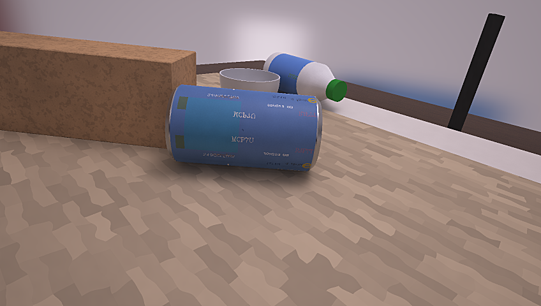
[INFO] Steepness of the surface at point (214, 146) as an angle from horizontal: 82°
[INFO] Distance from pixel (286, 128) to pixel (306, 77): 23.3 centimeters
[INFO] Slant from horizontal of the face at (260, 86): 88°
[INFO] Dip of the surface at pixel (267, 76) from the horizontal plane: 88°
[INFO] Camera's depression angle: 26°
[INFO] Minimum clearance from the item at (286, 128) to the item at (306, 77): 14.7 centimeters
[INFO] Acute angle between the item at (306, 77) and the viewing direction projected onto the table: 38°
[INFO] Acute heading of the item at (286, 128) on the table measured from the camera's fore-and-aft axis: 87°
